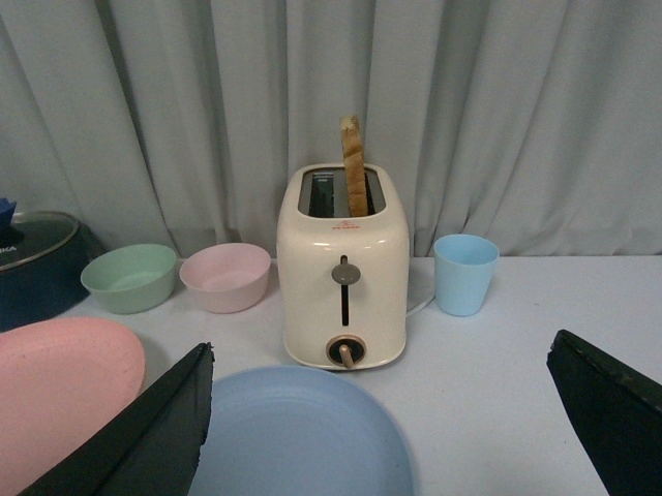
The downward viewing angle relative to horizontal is 30 degrees.
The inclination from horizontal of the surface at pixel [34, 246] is 2 degrees.
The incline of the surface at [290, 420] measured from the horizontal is 3 degrees.
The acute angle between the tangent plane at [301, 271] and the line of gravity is 5 degrees.
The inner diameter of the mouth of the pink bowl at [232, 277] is 112mm.
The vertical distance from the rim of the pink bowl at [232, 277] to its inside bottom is 44mm.
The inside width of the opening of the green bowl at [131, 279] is 108mm.
